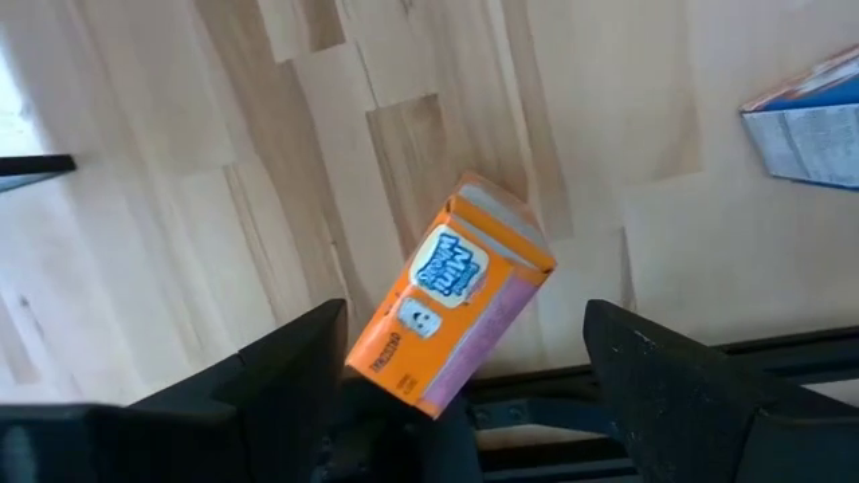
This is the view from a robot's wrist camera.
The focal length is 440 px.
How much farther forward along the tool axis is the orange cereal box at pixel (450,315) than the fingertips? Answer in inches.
about 1.1 inches

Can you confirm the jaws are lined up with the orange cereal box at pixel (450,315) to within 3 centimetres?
yes

